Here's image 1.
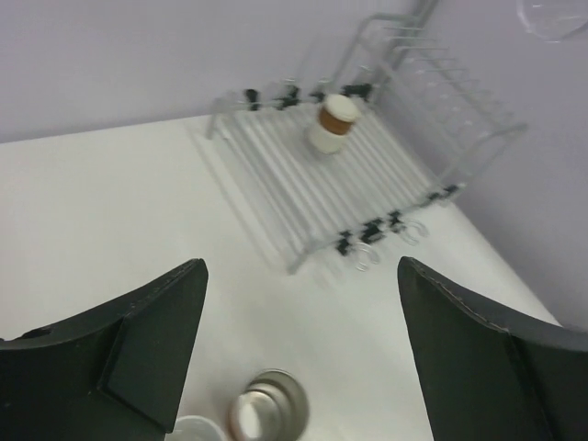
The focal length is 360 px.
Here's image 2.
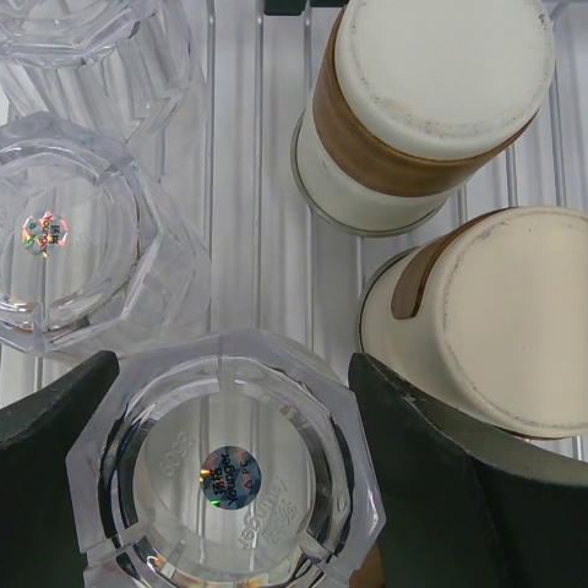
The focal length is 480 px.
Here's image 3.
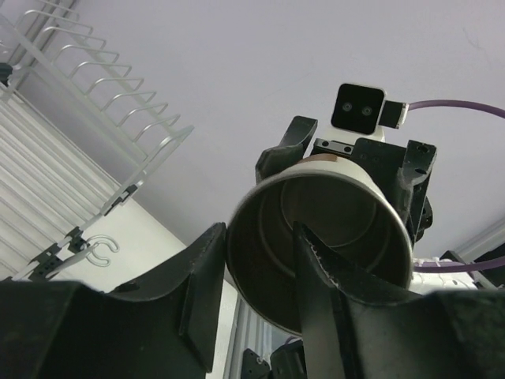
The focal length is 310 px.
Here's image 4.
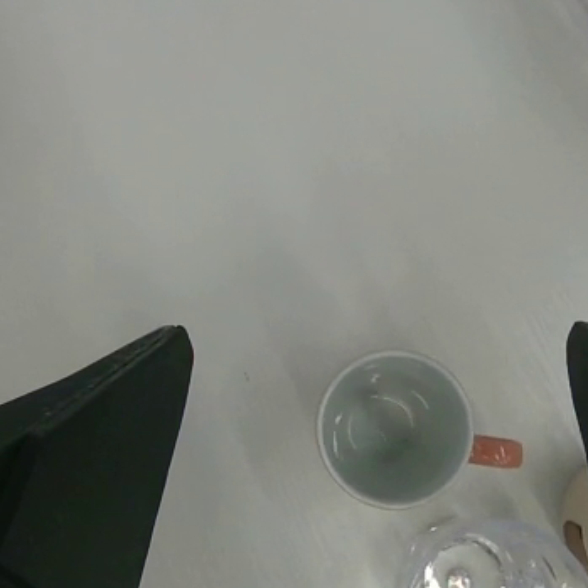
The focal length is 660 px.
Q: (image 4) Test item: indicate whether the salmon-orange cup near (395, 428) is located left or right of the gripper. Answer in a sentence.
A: To grasp the salmon-orange cup near (395, 428), the jaws have to slide right.
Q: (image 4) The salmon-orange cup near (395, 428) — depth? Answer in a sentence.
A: The distance between the lens and the salmon-orange cup near (395, 428) is 36.4 cm.
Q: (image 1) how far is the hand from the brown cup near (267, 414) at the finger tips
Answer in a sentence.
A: The brown cup near (267, 414) lies roughly 35.1 cm from the fingertips.
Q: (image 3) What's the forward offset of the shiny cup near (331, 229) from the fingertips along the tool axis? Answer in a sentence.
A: The shiny cup near (331, 229) lies ahead of the gripper tips, along the gripper axis, by 2.0 cm.
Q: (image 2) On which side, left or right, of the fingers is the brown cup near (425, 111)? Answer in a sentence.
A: To bring the tool in line with the brown cup near (425, 111), nudge it right.
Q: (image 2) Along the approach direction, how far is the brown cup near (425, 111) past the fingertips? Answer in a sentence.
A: The along-axis distance from the fingertips to the brown cup near (425, 111) works out to 4.8 cm.
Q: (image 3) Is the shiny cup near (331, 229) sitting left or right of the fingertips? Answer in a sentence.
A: The side of the gripper that the shiny cup near (331, 229) is on is the right.
